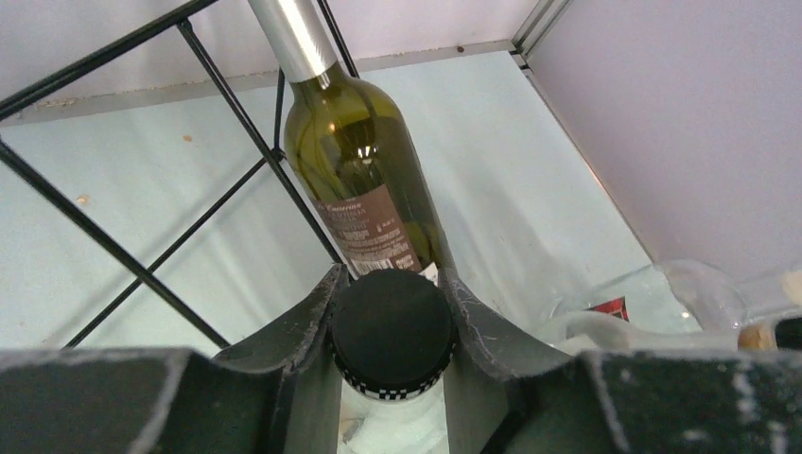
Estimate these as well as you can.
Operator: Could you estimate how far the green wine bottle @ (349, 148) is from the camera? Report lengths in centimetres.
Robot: I'd estimate 22.2 centimetres.
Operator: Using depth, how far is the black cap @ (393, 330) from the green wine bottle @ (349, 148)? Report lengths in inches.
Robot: Approximately 5.9 inches.
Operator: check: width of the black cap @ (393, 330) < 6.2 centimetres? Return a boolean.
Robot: true
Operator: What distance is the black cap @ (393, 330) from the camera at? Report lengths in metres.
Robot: Roughly 0.090 metres from the viewpoint.
